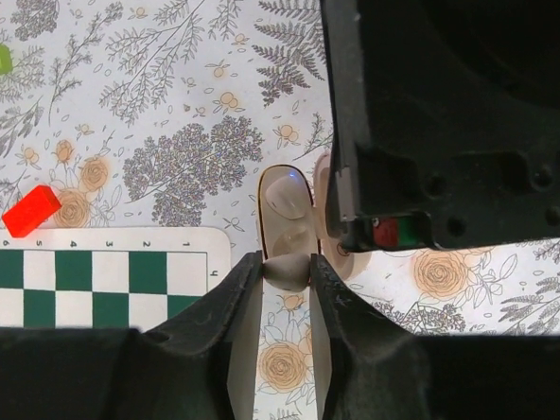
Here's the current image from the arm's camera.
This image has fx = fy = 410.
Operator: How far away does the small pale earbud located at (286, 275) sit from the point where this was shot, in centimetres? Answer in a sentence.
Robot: From the lens, the small pale earbud located at (286, 275) is about 16.3 centimetres away.
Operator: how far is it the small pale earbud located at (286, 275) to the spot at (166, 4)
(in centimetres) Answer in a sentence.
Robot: The actual distance between the small pale earbud located at (286, 275) and the spot at (166, 4) is close to 30.7 centimetres.
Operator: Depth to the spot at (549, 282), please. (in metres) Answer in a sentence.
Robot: The spot at (549, 282) has a depth from the camera of 0.290 metres.
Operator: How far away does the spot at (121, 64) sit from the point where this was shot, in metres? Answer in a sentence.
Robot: In camera coordinates, the spot at (121, 64) has a depth of 0.371 metres.
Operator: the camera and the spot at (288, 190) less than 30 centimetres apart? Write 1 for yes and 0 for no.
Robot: 1
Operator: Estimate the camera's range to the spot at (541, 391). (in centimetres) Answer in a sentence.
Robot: From where the picture was taken, the spot at (541, 391) is about 3.0 centimetres away.
